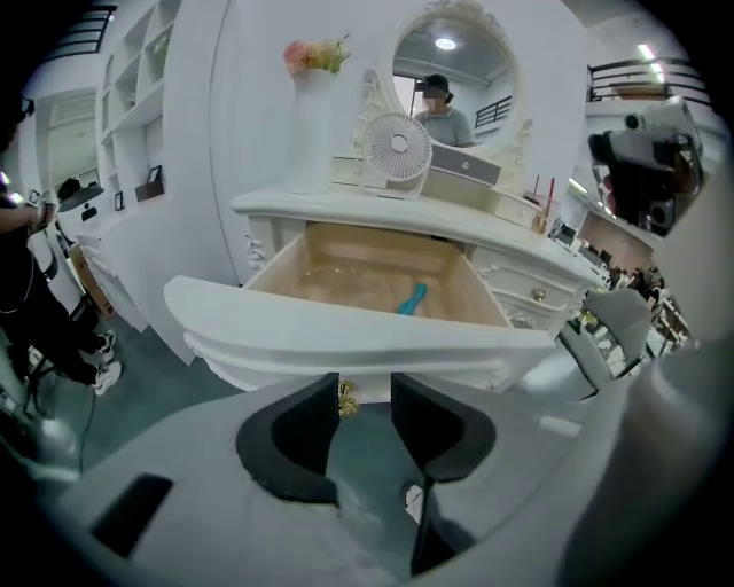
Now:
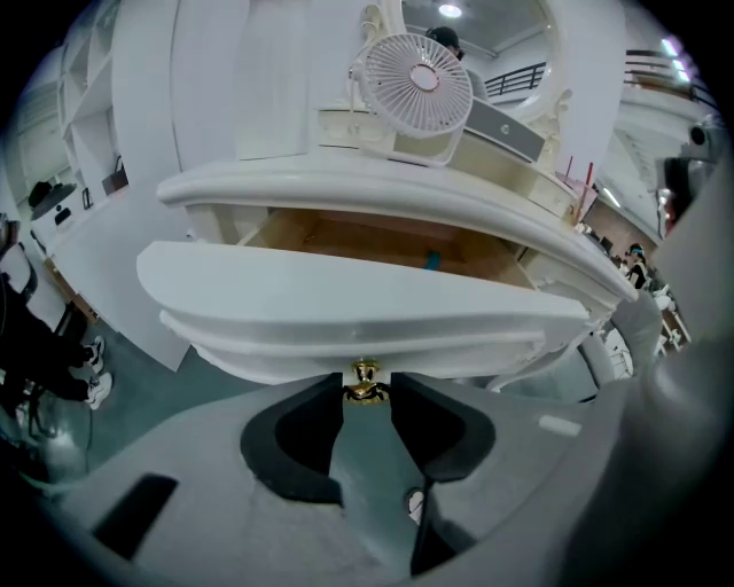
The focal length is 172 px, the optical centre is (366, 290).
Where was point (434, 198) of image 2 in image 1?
[394, 216]
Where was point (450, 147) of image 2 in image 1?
[419, 184]
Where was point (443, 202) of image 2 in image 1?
[399, 218]
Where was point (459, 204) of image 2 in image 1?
[408, 218]
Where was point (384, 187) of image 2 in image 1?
[369, 212]
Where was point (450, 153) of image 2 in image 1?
[419, 188]
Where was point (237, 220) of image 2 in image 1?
[283, 229]
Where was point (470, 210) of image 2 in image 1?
[416, 221]
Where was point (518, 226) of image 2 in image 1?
[450, 227]
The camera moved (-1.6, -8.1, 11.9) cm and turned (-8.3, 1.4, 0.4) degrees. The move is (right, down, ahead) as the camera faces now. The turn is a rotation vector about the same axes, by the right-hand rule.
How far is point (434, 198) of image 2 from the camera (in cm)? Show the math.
Match in image 1: (394, 216)
Lens distortion: too large to triangulate
Depth by eye ≈ 12.2 cm
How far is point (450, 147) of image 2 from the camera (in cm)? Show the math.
Match in image 1: (419, 184)
Lens distortion: too large to triangulate
Depth by eye ≈ 19.9 cm
